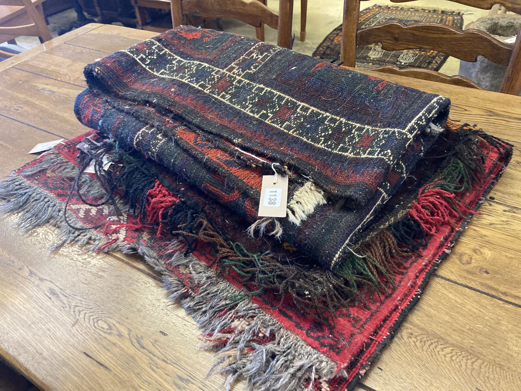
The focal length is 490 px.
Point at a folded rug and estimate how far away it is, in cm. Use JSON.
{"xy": [265, 129], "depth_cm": 90.6}
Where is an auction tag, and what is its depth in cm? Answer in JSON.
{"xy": [273, 196], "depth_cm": 77.9}
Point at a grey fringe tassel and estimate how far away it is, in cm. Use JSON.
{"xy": [265, 227], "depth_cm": 78.6}
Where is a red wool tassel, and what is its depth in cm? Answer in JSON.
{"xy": [436, 208], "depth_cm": 84.5}
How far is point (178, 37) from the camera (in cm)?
115.1
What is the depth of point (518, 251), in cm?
79.1
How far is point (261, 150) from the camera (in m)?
0.852
